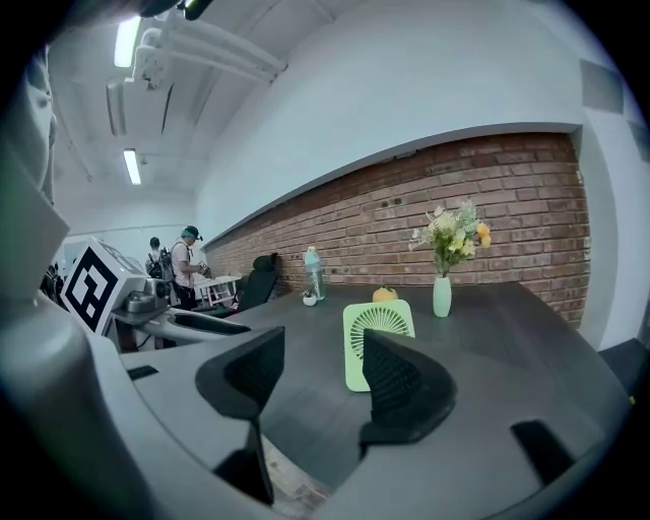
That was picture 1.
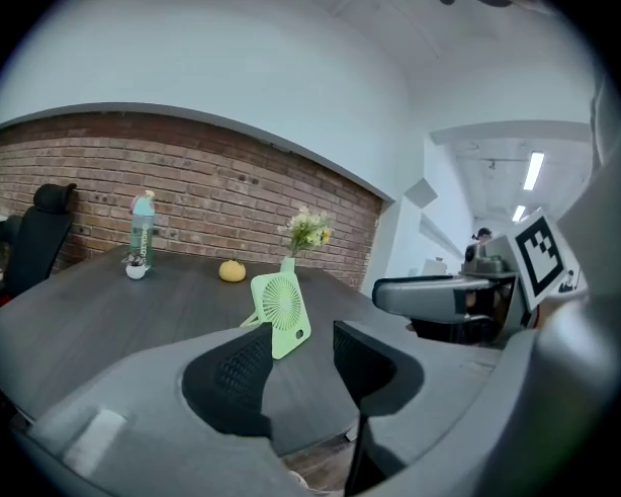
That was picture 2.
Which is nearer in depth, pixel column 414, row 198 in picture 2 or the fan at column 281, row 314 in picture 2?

The fan at column 281, row 314 in picture 2.

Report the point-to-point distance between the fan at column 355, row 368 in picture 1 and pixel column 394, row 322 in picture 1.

4.4 inches.

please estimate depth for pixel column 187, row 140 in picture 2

21.0 inches.

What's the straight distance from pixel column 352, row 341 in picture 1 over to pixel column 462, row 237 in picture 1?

13.7 inches.

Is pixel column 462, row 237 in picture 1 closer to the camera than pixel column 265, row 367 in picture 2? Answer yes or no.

No.

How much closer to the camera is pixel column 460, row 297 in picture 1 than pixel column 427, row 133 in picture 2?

19.2 inches.

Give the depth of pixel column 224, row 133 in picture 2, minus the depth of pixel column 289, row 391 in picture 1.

14.7 inches.

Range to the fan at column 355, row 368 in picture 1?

9.4 inches.

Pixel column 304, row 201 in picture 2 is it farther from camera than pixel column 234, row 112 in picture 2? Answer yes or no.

Yes.

